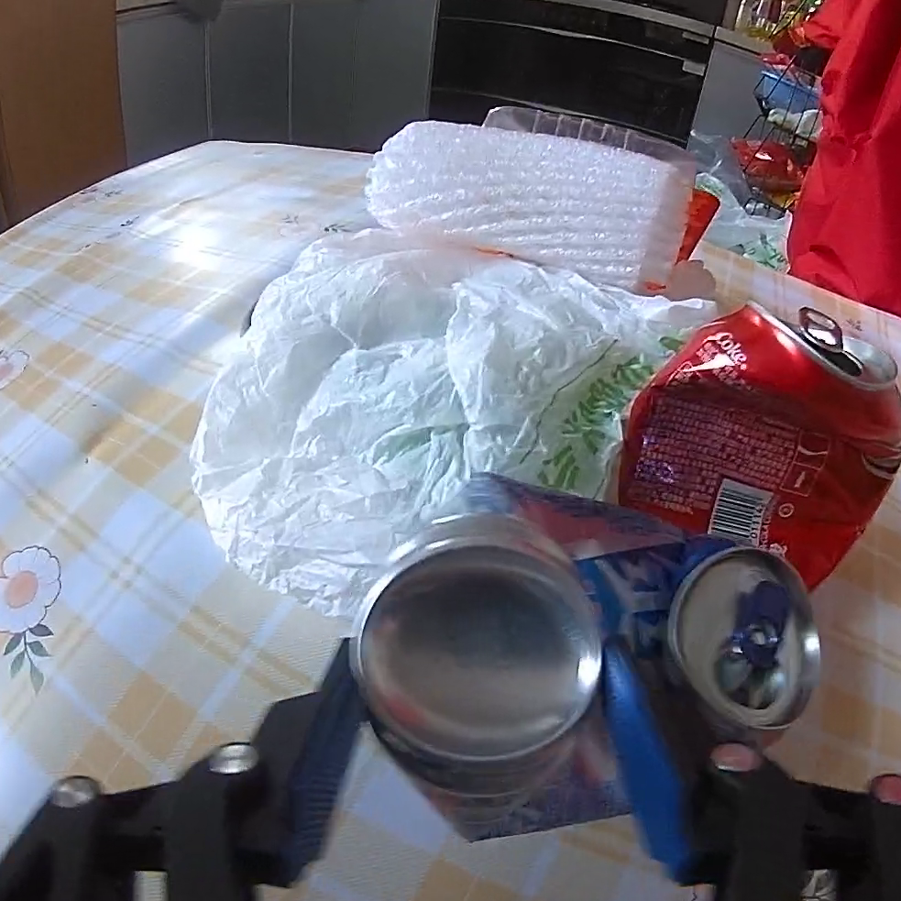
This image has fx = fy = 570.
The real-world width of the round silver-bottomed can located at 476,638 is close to 5.1 centimetres.
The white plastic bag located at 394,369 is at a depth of 17.3 centimetres.
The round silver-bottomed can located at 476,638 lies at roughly 11.0 centimetres from the camera.
